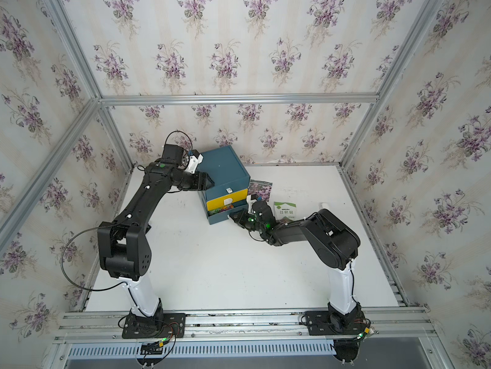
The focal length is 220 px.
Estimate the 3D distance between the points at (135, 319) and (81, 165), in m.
0.609
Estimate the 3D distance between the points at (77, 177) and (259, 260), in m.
0.771
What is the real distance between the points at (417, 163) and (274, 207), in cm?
55.4
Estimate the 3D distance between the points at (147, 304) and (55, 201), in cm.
46.9
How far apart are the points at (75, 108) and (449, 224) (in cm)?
133.1
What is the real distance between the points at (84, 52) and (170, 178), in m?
0.624
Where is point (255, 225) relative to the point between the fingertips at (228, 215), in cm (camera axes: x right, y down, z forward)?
10.2, 2.1, -12.9
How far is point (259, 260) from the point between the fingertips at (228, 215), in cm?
22.3
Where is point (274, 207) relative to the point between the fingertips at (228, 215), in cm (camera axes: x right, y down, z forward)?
21.3, -2.4, 7.0
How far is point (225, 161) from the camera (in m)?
0.935
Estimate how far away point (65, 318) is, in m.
0.766
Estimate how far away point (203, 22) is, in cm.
78.1
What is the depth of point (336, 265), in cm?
52.5
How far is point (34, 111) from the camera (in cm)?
66.5
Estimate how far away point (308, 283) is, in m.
0.838
